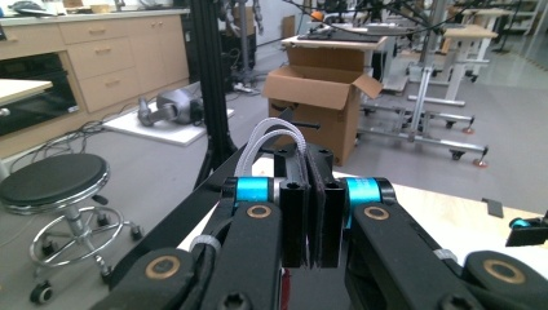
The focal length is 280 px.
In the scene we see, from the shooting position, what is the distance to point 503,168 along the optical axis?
66.01 inches

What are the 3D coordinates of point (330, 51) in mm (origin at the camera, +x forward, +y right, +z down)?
(1746, 349, -649)

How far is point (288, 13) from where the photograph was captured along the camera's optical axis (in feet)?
16.641

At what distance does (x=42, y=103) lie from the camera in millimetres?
2060

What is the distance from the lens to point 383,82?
3.146 meters

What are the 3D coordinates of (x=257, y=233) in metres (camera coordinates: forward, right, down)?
(0.064, -0.004, 0.018)

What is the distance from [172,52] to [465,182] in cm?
291.3

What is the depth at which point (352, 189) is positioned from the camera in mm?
84

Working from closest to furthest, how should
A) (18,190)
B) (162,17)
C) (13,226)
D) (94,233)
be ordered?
(18,190) < (94,233) < (13,226) < (162,17)

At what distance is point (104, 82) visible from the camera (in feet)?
7.940

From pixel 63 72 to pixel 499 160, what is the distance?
3.141m

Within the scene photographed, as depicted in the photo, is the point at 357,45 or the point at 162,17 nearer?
the point at 357,45

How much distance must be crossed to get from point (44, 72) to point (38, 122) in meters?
0.363

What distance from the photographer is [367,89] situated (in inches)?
60.45

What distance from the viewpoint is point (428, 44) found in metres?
1.785

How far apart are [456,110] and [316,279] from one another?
8.890 ft

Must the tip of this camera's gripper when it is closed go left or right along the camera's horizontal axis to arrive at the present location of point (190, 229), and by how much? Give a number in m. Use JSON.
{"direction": "left", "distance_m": 0.064}

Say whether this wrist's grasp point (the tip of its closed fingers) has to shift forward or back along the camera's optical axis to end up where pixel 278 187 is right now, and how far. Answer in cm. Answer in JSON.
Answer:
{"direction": "back", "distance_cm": 2.7}

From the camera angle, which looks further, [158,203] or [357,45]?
[357,45]

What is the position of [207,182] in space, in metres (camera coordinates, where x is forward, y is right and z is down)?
(0.202, -0.048, 0.020)

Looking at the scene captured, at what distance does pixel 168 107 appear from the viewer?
2.158 m

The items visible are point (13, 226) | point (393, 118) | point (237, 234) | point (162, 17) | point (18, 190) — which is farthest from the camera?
point (162, 17)

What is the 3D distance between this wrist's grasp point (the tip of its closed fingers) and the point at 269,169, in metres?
0.473

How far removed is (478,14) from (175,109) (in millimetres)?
3818

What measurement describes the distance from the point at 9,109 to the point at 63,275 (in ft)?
4.963

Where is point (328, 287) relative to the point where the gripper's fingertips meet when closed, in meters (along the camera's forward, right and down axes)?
(0.224, 0.056, 0.152)
